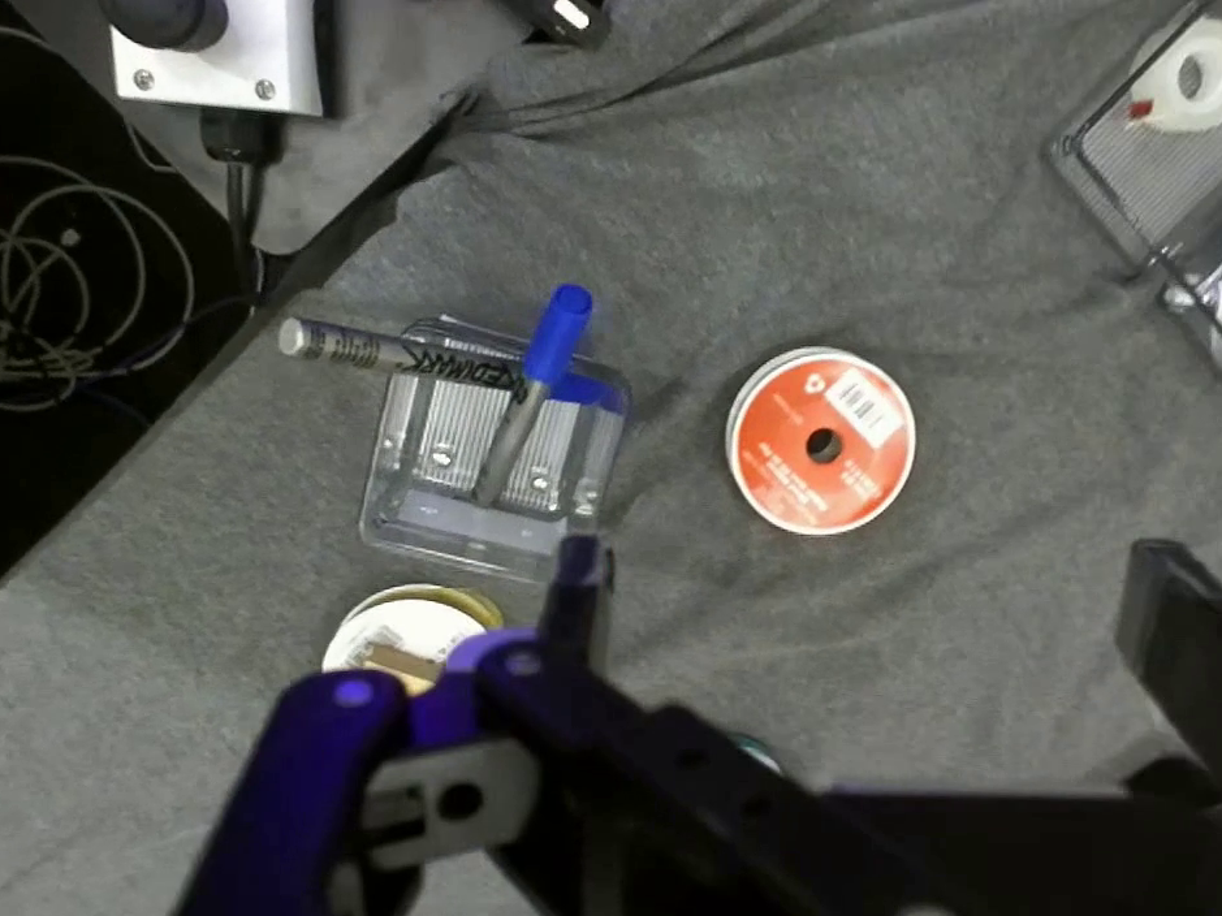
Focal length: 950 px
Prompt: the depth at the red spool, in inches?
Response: 20.7 inches

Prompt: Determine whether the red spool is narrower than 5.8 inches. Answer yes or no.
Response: yes

